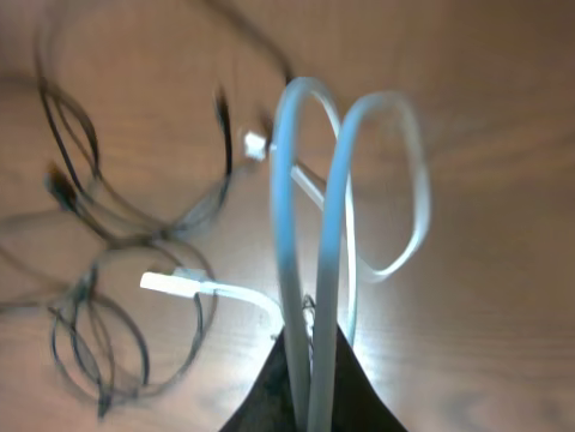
<question>Compare the spot at pixel (189, 243) with the spot at pixel (434, 83): which one is closer to the camera?
1. the spot at pixel (434, 83) 2. the spot at pixel (189, 243)</question>
<answer>1. the spot at pixel (434, 83)</answer>
<question>Is the spot at pixel (423, 243) in excess of 0.6 m from the lens?
1. Yes 2. No</question>
<answer>2. No</answer>
<question>camera to the spot at pixel (227, 333) distance pls
1. 0.64 m 2. 0.23 m 3. 0.14 m 4. 0.38 m</question>
<answer>4. 0.38 m</answer>
<question>Calculate the distance from the spot at pixel (423, 243) to the spot at pixel (244, 250).
1. 0.16 m 2. 0.08 m</question>
<answer>1. 0.16 m</answer>
